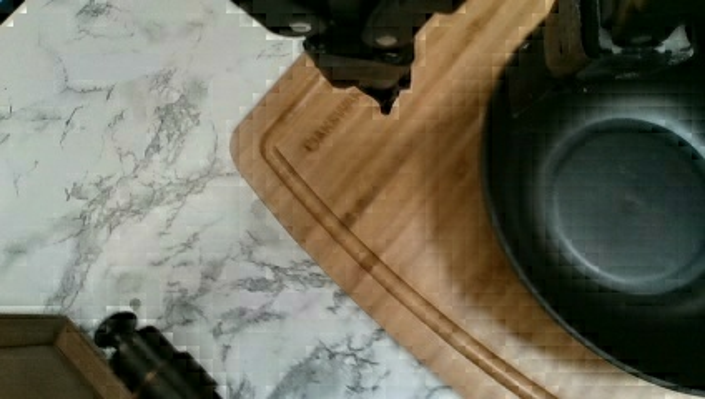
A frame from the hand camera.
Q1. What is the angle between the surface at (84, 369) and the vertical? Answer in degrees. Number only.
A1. 40

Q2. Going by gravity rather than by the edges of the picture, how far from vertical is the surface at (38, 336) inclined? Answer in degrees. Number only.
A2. 2

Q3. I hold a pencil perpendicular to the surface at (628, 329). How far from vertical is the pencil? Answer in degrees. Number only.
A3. 62

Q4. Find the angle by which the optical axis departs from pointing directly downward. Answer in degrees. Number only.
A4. 14

